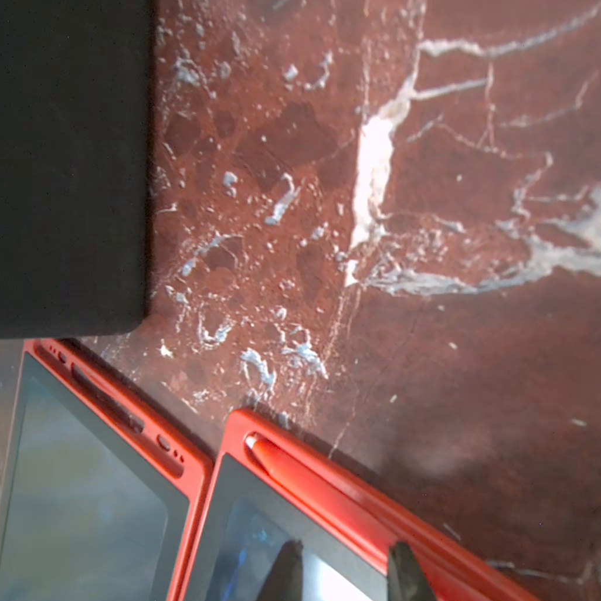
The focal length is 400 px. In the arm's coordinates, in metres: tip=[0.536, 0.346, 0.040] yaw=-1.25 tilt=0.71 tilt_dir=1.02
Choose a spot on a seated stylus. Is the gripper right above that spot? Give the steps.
Seated stylus: at (319, 478)
Where the gripper would land: (367, 540)
Error right in the image: about -0.016 m
Error up in the image: about 0.013 m
Image right, in the arm's axes = (cos(yaw), sin(yaw)) = (cos(-1.25), sin(-1.25)) = (0.315, -0.949)
Image up, in the arm's axes = (-sin(yaw), cos(yaw)) = (0.949, 0.315)
Move = error right * image right + error up * image up = -0.016 * (0.315, -0.949) + 0.013 * (0.949, 0.315) = (0.007, 0.019) m
Target = tip + move = (0.536, 0.346) + (0.007, 0.019) = (0.543, 0.365) m
Distance to move = sqrt(0.007^2 + 0.019^2) = 0.02025 m
Lined up (within 0.02 m)? 0.02025 >= 0.02, so no
